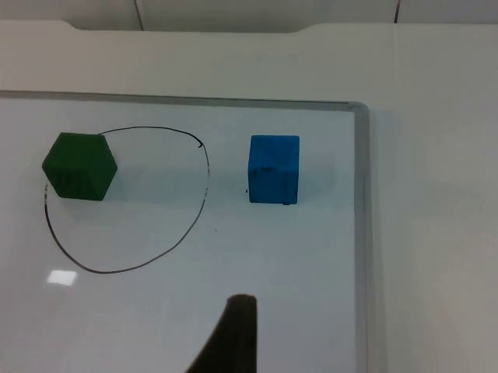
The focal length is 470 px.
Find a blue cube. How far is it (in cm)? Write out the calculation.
Location: (274, 155)
Edges: (272, 202), (274, 135)
Apparent size = √((274 − 272)² + (202 − 135)²) = 67 px
Actual size ≈ 6.7 cm
Depth = focal length × actual size ÷ apparent size = 470 × 6.7 ÷ 67 = 47.0 cm
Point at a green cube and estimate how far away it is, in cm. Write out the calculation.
Location: (78, 166)
Edges: (43, 164), (116, 168)
Apparent size = √((116 − 43)² + (168 − 164)²) = 73 px
Actual size ≈ 7.3 cm
Depth = focal length × actual size ÷ apparent size = 470 × 7.3 ÷ 73 = 47.0 cm
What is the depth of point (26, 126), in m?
0.583
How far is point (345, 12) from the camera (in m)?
0.712
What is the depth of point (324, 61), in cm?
63.5
